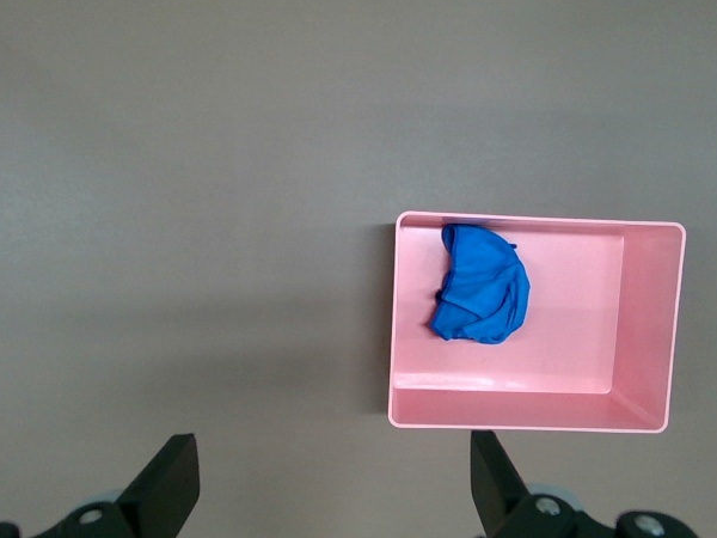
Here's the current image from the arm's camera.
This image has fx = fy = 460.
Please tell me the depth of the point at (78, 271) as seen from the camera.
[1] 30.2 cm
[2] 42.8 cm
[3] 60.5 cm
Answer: 3
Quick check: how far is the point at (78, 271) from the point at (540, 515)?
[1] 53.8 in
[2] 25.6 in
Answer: 2
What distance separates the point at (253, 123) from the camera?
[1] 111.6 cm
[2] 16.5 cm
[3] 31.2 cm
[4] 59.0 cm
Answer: 4
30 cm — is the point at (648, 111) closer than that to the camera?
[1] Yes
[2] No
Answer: 2
